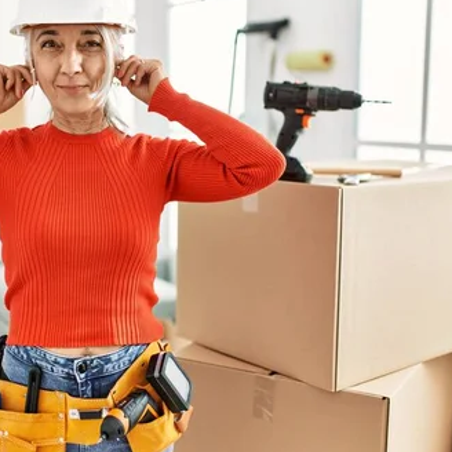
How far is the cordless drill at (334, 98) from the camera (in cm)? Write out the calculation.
Opposite edges: (263, 101), (390, 102)
True span ~ 25.2 cm
Apparent span = sqrt((390 - 263)**2 + (102 - 101)**2) = 127 px
Focal length ~ 750 px
Depth = focal length * true span / apparent span = 750 * 25.2 / 127 = 148.8 cm
